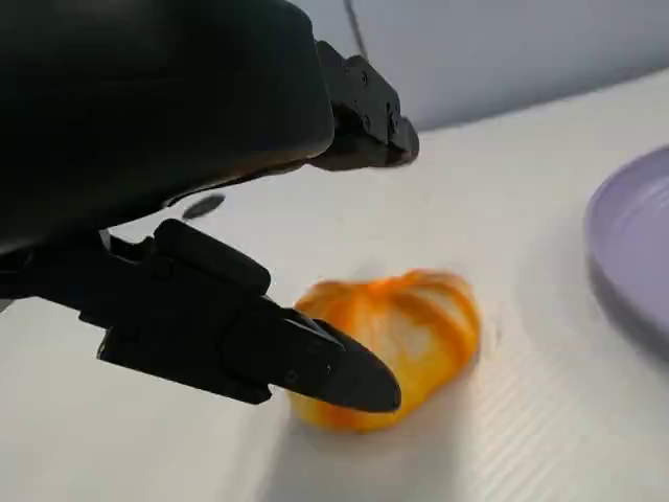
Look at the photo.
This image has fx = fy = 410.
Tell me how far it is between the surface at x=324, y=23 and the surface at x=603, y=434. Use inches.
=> 18.1 inches
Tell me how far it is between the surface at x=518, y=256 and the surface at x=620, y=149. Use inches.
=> 5.9 inches
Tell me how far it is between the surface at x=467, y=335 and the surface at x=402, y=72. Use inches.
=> 14.1 inches
